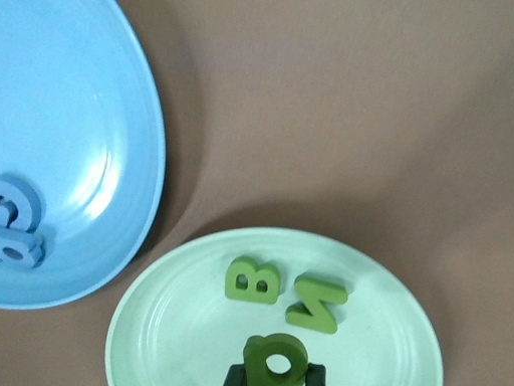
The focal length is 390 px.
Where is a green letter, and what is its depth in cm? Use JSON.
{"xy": [250, 281], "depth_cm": 22.0}
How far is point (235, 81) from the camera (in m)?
0.198
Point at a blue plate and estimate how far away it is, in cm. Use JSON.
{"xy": [71, 125], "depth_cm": 20.5}
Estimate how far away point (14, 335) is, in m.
0.261
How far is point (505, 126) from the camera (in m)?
0.198
